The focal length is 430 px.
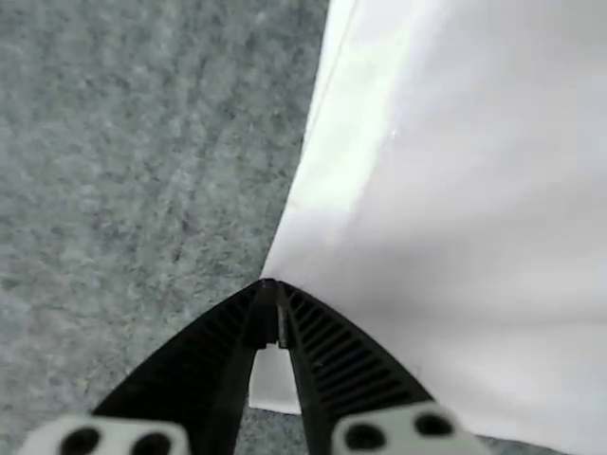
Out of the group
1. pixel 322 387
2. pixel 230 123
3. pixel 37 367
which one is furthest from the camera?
pixel 37 367

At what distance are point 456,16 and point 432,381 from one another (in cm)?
10.0

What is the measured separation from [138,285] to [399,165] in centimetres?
8.0

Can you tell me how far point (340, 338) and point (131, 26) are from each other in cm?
8.8

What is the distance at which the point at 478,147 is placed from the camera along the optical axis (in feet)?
0.355

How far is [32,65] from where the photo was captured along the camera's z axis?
105 millimetres

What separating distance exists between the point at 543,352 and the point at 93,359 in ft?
0.444

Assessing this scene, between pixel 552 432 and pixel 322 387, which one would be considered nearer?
pixel 322 387

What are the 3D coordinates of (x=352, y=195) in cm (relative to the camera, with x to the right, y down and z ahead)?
(1.6, -0.7, 11.3)

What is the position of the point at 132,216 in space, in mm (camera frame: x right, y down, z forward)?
(-43, -2, 117)

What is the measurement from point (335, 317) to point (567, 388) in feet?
0.272

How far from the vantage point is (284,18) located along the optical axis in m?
0.100

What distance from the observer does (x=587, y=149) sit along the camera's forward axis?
10.8cm

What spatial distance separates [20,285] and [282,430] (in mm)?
90

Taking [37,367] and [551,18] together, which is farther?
[37,367]

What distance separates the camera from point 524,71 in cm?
10.2

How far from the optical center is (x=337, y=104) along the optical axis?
4.18 inches

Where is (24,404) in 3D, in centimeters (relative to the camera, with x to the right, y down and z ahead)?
(-8.7, 5.9, 14.0)

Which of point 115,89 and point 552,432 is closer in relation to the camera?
point 115,89

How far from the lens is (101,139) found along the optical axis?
11.0cm

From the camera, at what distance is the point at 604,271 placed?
0.387ft

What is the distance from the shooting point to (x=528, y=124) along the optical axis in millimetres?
106

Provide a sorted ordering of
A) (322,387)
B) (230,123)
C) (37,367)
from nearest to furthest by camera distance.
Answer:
(322,387), (230,123), (37,367)
